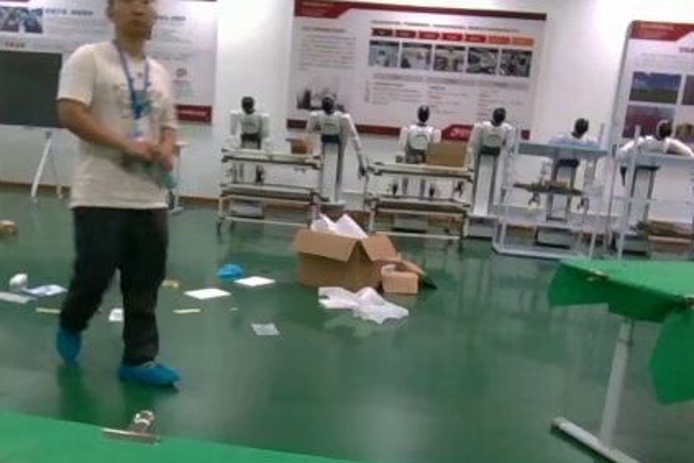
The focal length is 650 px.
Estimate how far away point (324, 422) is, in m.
2.680
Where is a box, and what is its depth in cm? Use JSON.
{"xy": [333, 260], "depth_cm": 453.2}
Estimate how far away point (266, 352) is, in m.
3.360
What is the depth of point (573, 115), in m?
6.470
